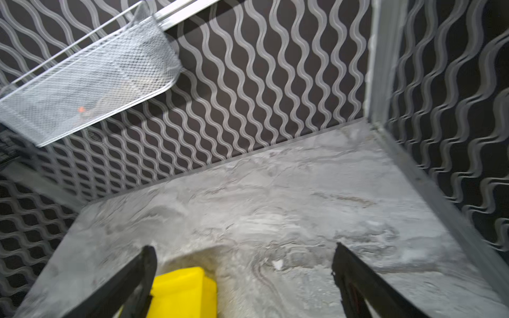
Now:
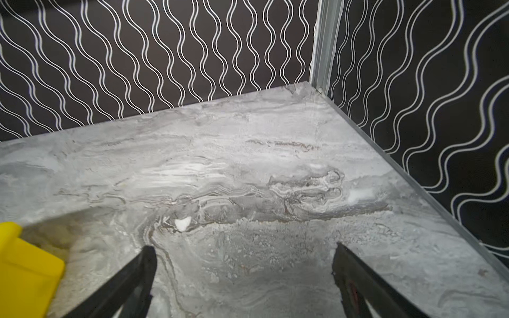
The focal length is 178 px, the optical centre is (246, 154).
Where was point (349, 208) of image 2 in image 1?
[403, 266]
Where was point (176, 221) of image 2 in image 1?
[273, 262]
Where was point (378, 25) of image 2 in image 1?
[433, 94]
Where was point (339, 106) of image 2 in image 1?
[399, 142]
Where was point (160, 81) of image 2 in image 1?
[236, 136]
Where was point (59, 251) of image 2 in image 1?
[210, 275]
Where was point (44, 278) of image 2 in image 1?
[213, 294]
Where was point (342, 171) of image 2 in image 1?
[398, 230]
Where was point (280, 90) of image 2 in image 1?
[337, 134]
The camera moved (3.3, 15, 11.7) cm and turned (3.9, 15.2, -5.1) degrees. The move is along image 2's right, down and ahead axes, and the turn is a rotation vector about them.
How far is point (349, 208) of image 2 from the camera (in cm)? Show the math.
Match in image 1: (403, 266)
Lens distortion: small, but non-square pixels can throw off triangulation
Estimated depth ≈ 21.5 cm
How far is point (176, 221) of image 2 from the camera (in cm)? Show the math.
Match in image 1: (273, 262)
Lens distortion: small, but non-square pixels can throw off triangulation
Estimated depth ≈ 23.3 cm
